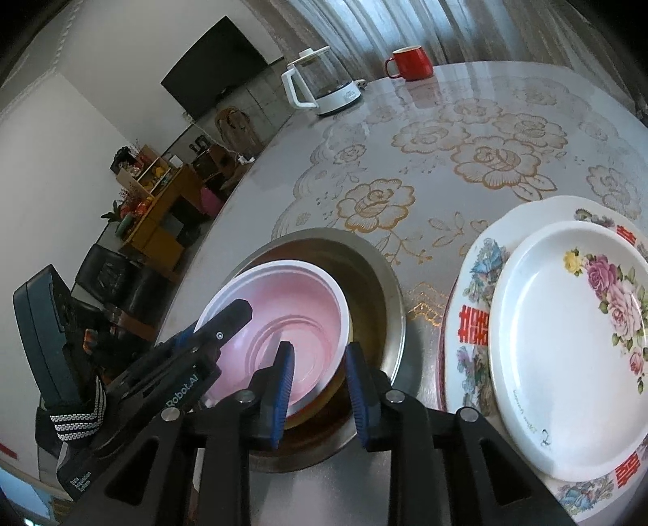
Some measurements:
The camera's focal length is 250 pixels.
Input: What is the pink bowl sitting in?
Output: The pink bowl is sitting in a larger metal bowl.
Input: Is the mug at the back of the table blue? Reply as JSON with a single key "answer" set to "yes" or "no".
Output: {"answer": "no"}
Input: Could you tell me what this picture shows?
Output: A black robot gripper reaches over a flower-patterned tablecloth holding nested bowls, stacked floral plates, a glass pot and a mug, with a desk and a wall-mounted screen in the room behind.
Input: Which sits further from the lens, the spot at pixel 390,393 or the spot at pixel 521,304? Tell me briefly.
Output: The spot at pixel 521,304 is the more distant one.
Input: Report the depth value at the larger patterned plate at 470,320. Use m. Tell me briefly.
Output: Roughly 0.111 metres.
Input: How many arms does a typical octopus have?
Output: A typical octopus has eight arms.
